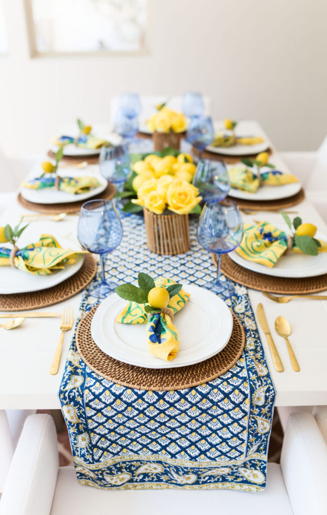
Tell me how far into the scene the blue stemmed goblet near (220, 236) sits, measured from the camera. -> 1.630 meters
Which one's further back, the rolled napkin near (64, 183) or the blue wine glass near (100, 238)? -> The rolled napkin
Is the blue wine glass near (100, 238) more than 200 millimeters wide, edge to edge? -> No
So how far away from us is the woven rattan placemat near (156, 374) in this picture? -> 1.397 meters
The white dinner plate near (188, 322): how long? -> 0.287 meters
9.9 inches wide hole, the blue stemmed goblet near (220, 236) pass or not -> Yes
